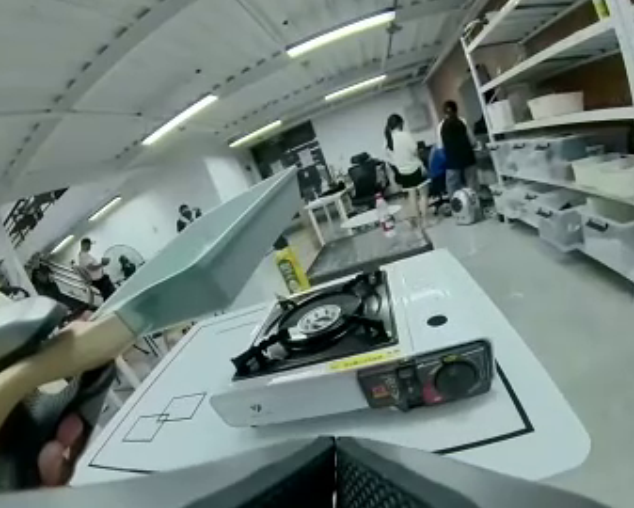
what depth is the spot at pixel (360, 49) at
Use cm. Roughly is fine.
410 cm
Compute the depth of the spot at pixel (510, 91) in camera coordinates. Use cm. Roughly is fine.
207 cm
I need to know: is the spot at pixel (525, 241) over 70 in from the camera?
yep
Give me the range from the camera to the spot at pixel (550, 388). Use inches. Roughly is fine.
9 in
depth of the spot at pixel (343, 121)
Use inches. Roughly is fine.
203 in
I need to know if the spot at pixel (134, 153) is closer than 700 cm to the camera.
yep
